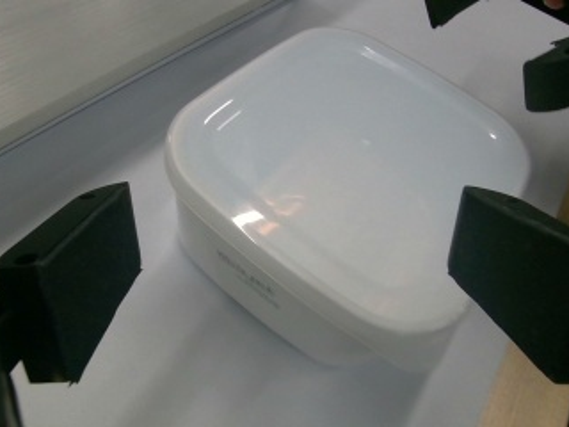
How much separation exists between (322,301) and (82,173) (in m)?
0.14

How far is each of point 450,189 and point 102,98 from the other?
7.22 inches

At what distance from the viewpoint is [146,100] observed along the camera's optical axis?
219 millimetres

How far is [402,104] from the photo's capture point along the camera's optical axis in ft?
0.52

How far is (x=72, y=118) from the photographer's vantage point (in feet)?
0.66

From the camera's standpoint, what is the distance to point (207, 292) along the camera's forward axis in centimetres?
16.7

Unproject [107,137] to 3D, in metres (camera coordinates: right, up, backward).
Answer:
(-0.093, 0.040, -0.199)

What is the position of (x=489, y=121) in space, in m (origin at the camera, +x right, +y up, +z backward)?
(0.085, 0.038, -0.163)

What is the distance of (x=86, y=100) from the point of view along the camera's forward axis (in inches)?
7.86

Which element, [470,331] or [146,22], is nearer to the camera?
[470,331]

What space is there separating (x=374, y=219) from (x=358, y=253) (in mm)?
15

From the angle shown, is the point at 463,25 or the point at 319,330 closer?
the point at 319,330

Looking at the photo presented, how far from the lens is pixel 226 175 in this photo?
0.12m

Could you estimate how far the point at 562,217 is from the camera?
24.1 centimetres

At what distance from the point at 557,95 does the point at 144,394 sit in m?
0.18

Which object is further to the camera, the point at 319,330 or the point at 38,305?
the point at 319,330

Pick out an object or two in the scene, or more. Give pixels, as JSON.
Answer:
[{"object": "container", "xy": [345, 178]}]

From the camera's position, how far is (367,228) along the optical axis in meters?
0.12
